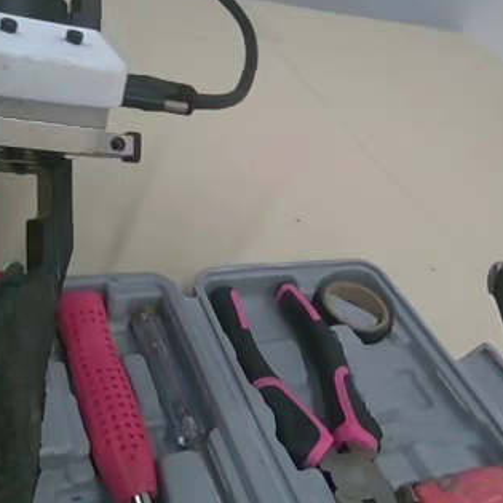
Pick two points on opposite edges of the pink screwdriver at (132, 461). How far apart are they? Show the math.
Real size ~ 2.0 cm
Edge pixels: (99, 471), (153, 456)
Size in the image = sqrt((153 - 99)**2 + (471 - 456)**2) = 56 px
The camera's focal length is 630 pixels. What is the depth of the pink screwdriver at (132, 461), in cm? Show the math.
Depth = focal length * real size / size in the image = 630 * 2.0 / 56 = 22.5 cm
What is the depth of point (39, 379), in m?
0.089
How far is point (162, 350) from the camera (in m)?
0.279
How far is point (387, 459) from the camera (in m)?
0.267
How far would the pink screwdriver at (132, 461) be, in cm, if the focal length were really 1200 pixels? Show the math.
Depth = focal length * real size / size in the image = 1200 * 2.0 / 56 = 42.9 cm
